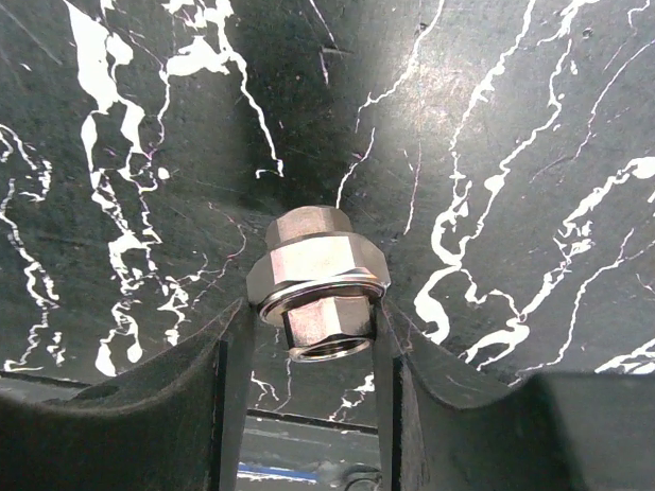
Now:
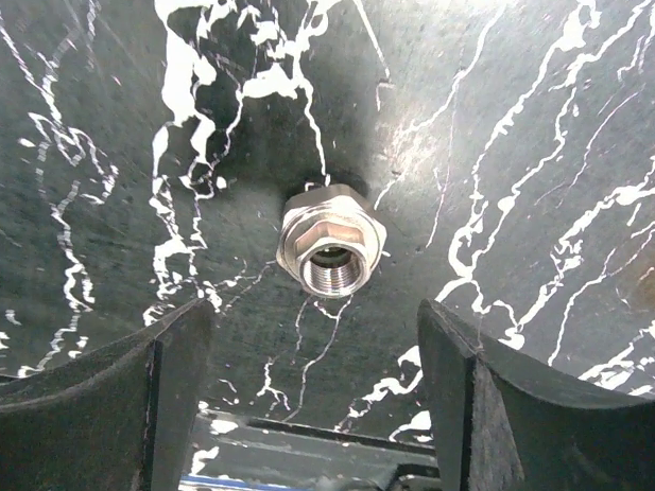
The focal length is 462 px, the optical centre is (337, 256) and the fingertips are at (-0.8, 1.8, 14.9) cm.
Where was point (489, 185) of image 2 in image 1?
[472, 162]
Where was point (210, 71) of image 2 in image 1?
[126, 49]
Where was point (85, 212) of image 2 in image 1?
[28, 210]
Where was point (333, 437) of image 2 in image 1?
[330, 425]
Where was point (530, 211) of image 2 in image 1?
[524, 190]
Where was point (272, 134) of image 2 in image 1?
[208, 116]
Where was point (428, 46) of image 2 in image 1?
out of view
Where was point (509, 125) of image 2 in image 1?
[489, 91]
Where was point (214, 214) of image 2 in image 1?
[163, 207]
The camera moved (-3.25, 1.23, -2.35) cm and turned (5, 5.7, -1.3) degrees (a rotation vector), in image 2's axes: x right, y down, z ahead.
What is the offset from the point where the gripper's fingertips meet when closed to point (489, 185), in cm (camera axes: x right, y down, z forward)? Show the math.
In image 1: (472, 162)
Lens distortion: small
With the camera's turn undone = (472, 162) rotated by (-5, -5.7, 1.3) degrees = (423, 208)
Shift in x = 423 - 489 = -66 px
Pixels from centre = 423 - 337 = 86 px
Depth = (focal length · move right - pixels from centre · move ahead) / shift = (462 · (-3.25) - 86 · (-2.35)) / (-66) = (-1501.5 - (-202.1)) / (-66) = -1299.4 / (-66) = 19.7 cm
Right of the camera = (x - centre x) · depth / focal length = (489 - 337) · 19.7 / 462 = 6.5 cm
Down from the camera = (y - centre y) · depth / focal length = (185 - 256) · 19.7 / 462 = -3.0 cm
Offset = (right, down, depth) - fingertips = (6.5, -3.0, 19.7) - (-0.8, 1.8, 14.9) = (7.3, -4.8, 4.8) cm
If I closed now, would that point be between the fingertips? no
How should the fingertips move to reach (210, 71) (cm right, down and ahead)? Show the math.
In image 1: (126, 49)
Lens distortion: small
With the camera's turn undone = (126, 49) rotated by (-5, -5.7, 1.3) degrees = (81, 81)
Shift in x = 81 - 210 = -129 px
Pixels from centre = 81 - 337 = -256 px
Depth = (focal length · move right - pixels from centre · move ahead) / shift = (462 · (-3.25) - (-256) · (-2.35)) / (-129) = (-1501.5 - 601.6) / (-129) = -2103.1 / (-129) = 16.3 cm
Right of the camera = (x - centre x) · depth / focal length = (210 - 337) · 16.3 / 462 = -4.5 cm
Down from the camera = (y - centre y) · depth / focal length = (71 - 256) · 16.3 / 462 = -6.5 cm
Offset = (right, down, depth) - fingertips = (-4.5, -6.5, 16.3) - (-0.8, 1.8, 14.9) = (-3.7, -8.3, 1.4) cm
If I closed now, would that point be between the fingertips? no
